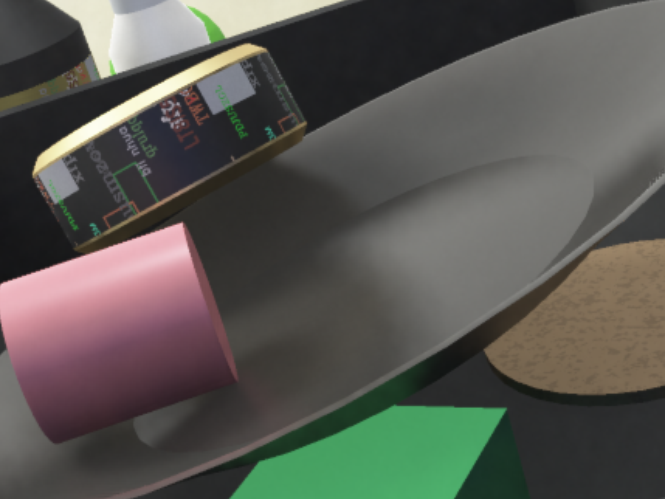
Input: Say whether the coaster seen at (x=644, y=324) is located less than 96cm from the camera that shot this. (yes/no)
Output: yes
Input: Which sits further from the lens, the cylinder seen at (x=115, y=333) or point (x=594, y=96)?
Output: point (x=594, y=96)
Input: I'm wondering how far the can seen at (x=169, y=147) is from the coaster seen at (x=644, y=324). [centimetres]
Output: 14.9
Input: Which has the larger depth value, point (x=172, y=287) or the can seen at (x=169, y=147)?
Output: can seen at (x=169, y=147)
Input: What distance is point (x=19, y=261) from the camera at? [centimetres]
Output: 57.1
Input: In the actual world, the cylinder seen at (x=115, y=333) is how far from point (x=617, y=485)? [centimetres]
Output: 13.1
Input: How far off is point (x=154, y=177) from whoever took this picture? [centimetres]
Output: 38.1
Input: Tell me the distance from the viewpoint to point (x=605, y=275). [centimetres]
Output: 42.1
